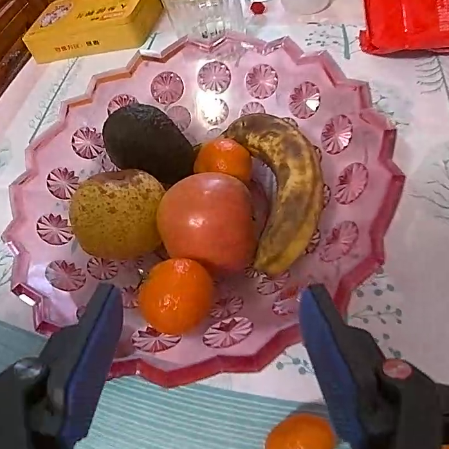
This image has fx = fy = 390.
### In this image, would the tangerine be right or left of the bowl at [338, 135]?
left

### Compared with 2 cm, is the tangerine narrower?
No.

### On the screen, to get to the tangerine, which vertical direction does the bowl at [338, 135] need to take?
down

